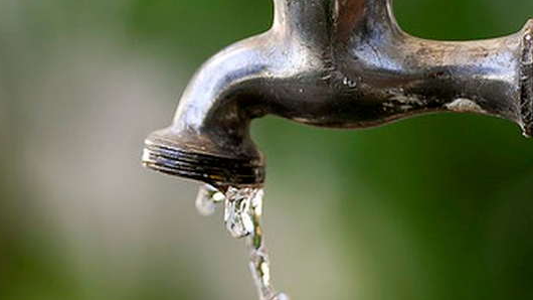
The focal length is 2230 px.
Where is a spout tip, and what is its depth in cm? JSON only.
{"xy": [202, 160], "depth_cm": 50.8}
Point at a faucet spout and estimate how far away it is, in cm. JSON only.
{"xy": [336, 80], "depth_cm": 50.2}
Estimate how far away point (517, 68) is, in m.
0.48
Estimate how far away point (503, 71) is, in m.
0.48
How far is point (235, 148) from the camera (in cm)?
51.4
